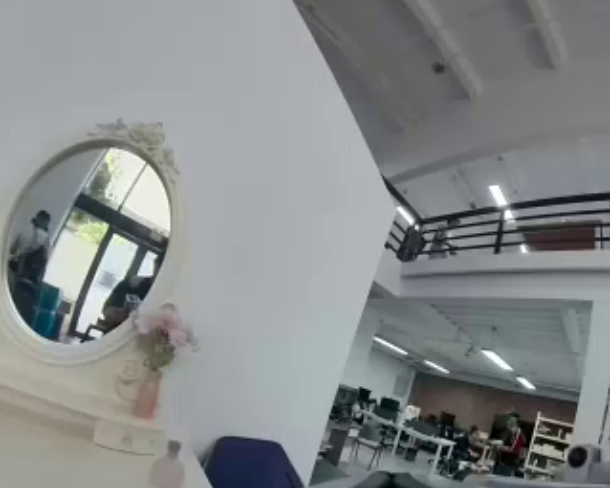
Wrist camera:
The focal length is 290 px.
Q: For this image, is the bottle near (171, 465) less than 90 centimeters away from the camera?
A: yes
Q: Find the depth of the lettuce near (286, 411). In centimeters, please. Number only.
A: no lettuce in view
